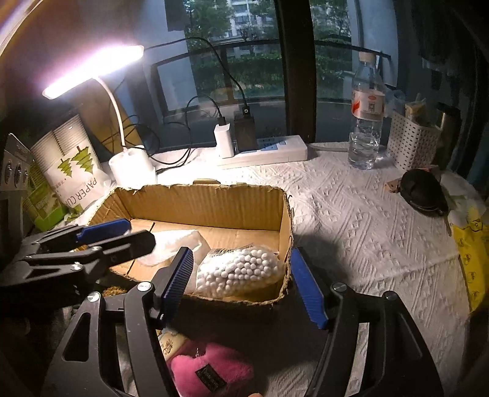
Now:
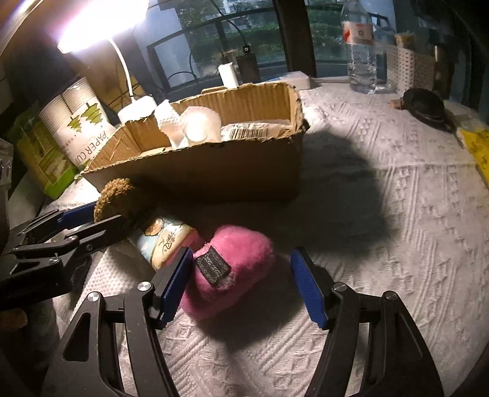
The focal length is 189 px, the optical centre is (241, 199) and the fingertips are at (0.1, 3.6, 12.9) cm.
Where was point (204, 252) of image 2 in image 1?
[202, 365]
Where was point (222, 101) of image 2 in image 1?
[213, 196]
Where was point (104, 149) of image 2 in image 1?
[95, 216]
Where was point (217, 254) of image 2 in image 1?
[214, 371]
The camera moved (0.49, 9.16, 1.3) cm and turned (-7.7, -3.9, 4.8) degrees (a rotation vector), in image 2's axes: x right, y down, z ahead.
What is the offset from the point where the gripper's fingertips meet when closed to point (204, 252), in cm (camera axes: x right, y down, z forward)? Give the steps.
Same point in image 1: (202, 365)
Lens distortion: too large to triangulate
Depth ≈ 11.0 cm
Right of the camera ≈ -2.3 cm
Down from the camera ≈ 3.2 cm
Offset = (right, down, depth) − fingertips = (-2.3, 3.2, 11.0) − (0.1, 3.6, 12.9) = (-2.4, -0.4, -1.9) cm
Would closing now pinch that exact spot? maybe
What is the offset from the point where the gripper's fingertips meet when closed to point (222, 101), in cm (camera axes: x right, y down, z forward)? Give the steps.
Same point in image 1: (213, 196)
Lens distortion: too large to triangulate
Depth ≈ 21.5 cm
Right of the camera ≈ -2.5 cm
Down from the camera ≈ -12.4 cm
Offset = (right, down, depth) − fingertips = (-2.5, -12.4, 21.5) − (0.1, 3.6, 12.9) = (-2.6, -16.0, 8.6) cm
Would closing now pinch that exact spot? no
